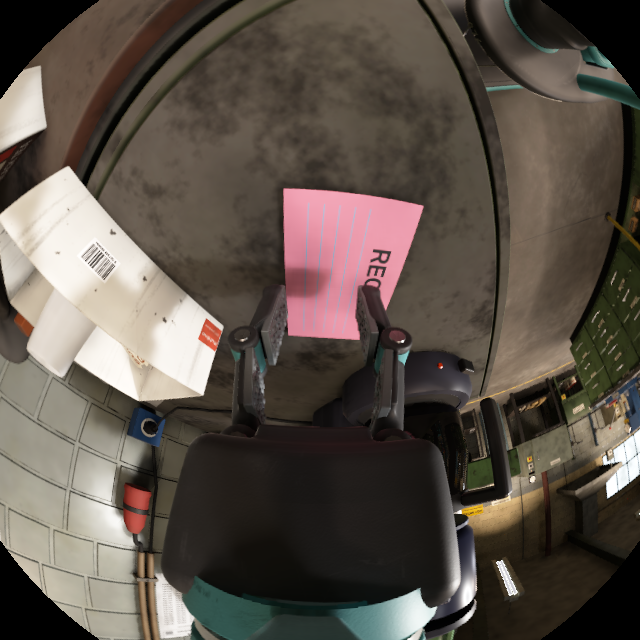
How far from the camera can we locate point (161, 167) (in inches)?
3.59

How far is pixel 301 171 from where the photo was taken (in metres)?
0.102

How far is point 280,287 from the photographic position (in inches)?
5.37

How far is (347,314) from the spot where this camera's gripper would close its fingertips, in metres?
0.049

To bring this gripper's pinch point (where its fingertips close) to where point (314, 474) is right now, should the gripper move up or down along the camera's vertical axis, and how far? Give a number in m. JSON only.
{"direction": "down", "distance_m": 0.039}

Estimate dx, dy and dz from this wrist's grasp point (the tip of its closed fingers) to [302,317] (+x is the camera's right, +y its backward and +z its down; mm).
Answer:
(-14, -49, 2)

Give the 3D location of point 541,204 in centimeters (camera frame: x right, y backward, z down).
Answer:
(109.4, -68.0, -57.0)

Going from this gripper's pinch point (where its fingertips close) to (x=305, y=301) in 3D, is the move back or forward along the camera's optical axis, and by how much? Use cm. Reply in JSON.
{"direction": "forward", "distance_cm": 3.5}

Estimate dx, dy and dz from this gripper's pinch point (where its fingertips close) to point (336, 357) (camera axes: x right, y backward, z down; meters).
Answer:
(0.016, -0.099, 0.042)

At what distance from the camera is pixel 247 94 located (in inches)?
2.68

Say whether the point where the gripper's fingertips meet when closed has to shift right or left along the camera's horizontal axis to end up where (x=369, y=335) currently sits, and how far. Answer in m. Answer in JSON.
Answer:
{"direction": "right", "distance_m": 0.023}

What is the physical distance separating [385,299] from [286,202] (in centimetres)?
9.8

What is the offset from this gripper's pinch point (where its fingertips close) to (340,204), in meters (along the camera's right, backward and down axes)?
(0.010, 0.023, -0.058)

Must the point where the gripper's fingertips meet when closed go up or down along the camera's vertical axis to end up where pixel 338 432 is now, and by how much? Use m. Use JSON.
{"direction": "down", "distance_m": 0.034}

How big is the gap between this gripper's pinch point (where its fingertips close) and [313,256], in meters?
0.036

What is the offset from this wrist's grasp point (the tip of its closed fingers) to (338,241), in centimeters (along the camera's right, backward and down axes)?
(1.0, 0.5, -4.2)

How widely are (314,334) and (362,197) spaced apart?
0.123 metres

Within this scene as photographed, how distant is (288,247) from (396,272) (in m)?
0.072

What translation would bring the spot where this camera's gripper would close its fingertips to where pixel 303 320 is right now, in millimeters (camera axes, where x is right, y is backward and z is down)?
(-14, -52, 4)

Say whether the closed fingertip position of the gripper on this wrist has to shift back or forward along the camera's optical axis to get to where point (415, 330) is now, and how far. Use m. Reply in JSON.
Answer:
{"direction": "forward", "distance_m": 0.062}
